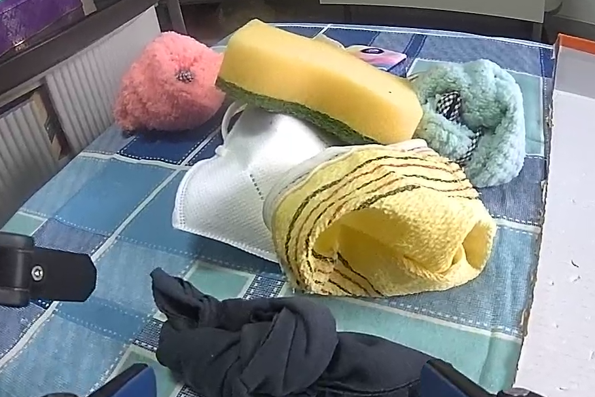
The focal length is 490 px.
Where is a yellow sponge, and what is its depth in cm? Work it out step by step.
Location: (271, 69)
Edge pixels: (226, 48), (417, 126)
Size in the image = sqrt((417 - 226)^2 + (126 - 48)^2) = 206 px
Physical size ≈ 10.0 cm
Distance = focal length * physical size / size in the image = 490 * 10.0 / 206 = 23.8 cm
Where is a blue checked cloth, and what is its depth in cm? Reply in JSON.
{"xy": [107, 204], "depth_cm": 30.0}
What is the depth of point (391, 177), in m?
0.185
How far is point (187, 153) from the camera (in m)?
0.328
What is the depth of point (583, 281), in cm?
20.0
